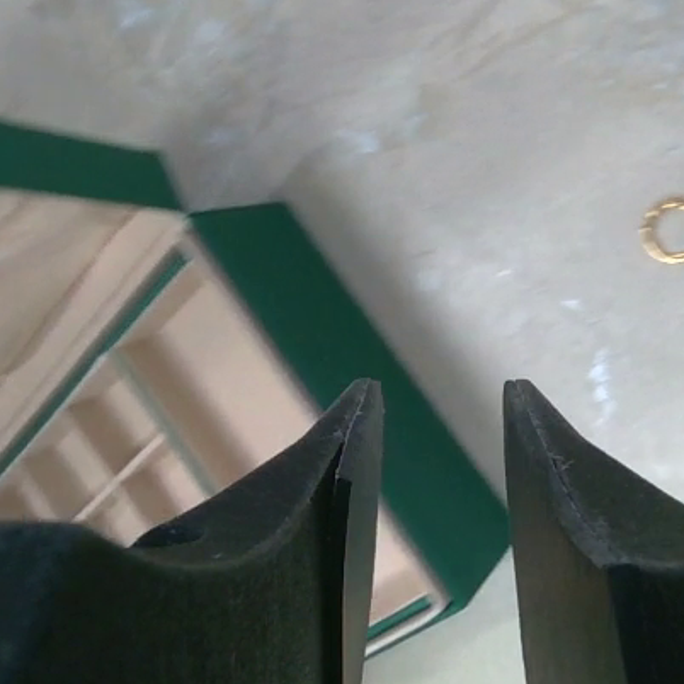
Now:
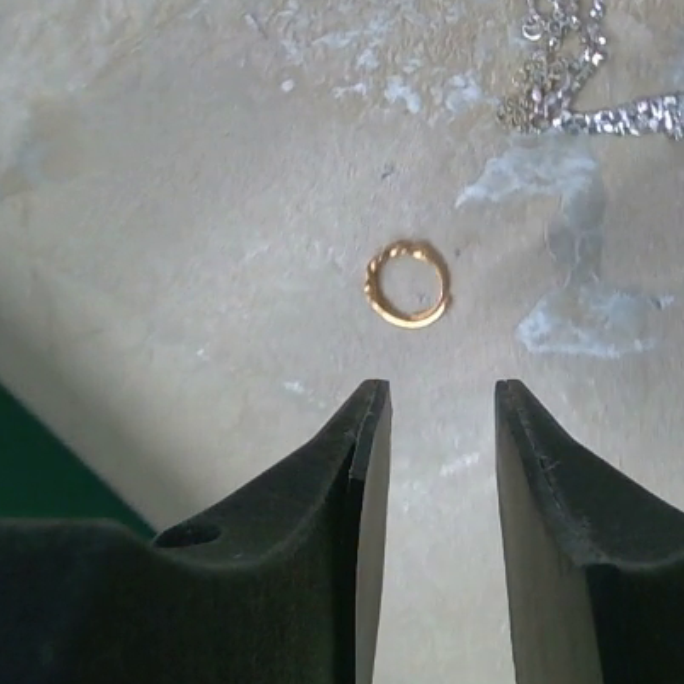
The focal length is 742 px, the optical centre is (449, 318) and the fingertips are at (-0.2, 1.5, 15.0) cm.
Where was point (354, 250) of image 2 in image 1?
[638, 203]
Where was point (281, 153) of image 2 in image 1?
[595, 130]
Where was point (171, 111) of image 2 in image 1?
[519, 96]
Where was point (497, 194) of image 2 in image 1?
out of view
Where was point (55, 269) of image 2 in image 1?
[409, 204]
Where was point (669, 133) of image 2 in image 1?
out of view
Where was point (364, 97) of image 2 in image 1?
[664, 93]
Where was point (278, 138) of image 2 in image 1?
[594, 119]
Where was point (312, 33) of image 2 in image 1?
[633, 47]
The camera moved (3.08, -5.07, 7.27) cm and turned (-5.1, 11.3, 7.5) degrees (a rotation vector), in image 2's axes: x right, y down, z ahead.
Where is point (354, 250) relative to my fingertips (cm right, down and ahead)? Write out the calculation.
Same point in image 1: (638, 203)
Lens distortion: small
With the camera's turn undone = (638, 203) rotated by (5.1, -11.3, -7.5) degrees = (470, 124)
Disparity in y = 124 - 250 = -126 px
Pixels from centre = 124 - 318 = -194 px
Depth = (focal length · move down - pixels from centre · move ahead) / disparity = (742 · (-5.07) - (-194) · 7.27) / (-126) = (-3761.94 - (-1410.38)) / (-126) = -2351.56 / (-126) = 18.7 cm
Right of the camera = (x - centre x) · depth / focal length = (354 - 449) · 18.7 / 742 = -2.4 cm
Down from the camera = (y - centre y) · depth / focal length = (250 - 318) · 18.7 / 742 = -1.7 cm
Offset = (right, down, depth) - fingertips = (-2.4, -1.7, 18.7) - (-0.2, 1.5, 15.0) = (-2.2, -3.2, 3.7) cm
Between the fingers? no
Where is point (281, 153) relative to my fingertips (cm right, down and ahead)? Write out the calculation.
Same point in image 1: (595, 130)
Lens distortion: small
With the camera's turn undone = (595, 130) rotated by (5.1, -11.3, -7.5) degrees = (419, 53)
Disparity in x = 419 - 281 = 138 px
Pixels from centre = 419 - 449 = -30 px
Depth = (focal length · move right - pixels from centre · move ahead) / disparity = (742 · 3.08 - (-30) · 7.27) / 138 = (2285.36 - (-218.1)) / 138 = 2503.46 / 138 = 18.1 cm
Right of the camera = (x - centre x) · depth / focal length = (281 - 449) · 18.1 / 742 = -4.1 cm
Down from the camera = (y - centre y) · depth / focal length = (153 - 318) · 18.1 / 742 = -4.0 cm
Offset = (right, down, depth) - fingertips = (-4.1, -4.0, 18.1) - (-0.2, 1.5, 15.0) = (-3.9, -5.5, 3.1) cm
Between the fingers? no
